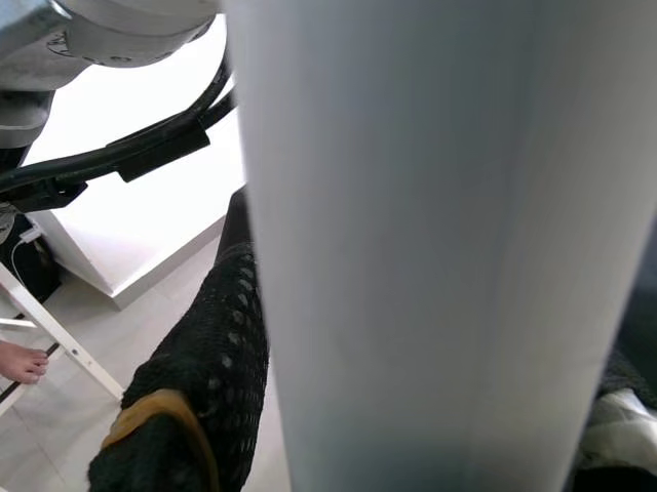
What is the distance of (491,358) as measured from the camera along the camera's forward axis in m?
0.054

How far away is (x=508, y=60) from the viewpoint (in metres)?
0.040

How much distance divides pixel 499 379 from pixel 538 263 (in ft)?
0.059

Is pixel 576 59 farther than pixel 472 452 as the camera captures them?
No

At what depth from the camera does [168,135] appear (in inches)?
6.03

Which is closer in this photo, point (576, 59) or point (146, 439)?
point (576, 59)

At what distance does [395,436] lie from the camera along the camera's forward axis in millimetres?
61

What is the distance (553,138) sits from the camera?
0.142 feet

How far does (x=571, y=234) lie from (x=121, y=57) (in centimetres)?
14.5

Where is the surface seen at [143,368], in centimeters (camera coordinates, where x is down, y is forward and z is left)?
(2.1, 6.8, 3.1)

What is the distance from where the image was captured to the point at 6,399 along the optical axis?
0.821m

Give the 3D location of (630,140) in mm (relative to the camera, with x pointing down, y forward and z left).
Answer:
(-11, 44, -33)

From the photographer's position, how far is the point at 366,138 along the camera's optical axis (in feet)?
0.140

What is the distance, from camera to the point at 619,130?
44 mm

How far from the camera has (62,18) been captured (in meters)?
0.122

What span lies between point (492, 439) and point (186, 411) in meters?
0.047

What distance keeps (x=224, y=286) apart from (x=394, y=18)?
0.169 feet

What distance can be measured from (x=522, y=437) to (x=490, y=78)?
0.167ft

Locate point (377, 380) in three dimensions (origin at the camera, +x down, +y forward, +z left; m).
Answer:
(0.019, 0.056, -0.007)

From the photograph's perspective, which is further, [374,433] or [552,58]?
[374,433]
